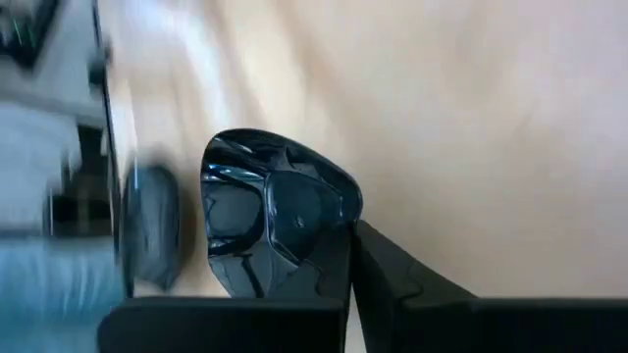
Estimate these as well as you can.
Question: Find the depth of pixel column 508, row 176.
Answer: 10.5 centimetres

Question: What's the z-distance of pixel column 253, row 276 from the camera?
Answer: 10.7 centimetres

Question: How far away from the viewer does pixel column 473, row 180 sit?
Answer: 11.1 centimetres

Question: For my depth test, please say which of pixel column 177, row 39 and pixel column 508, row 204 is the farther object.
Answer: pixel column 177, row 39

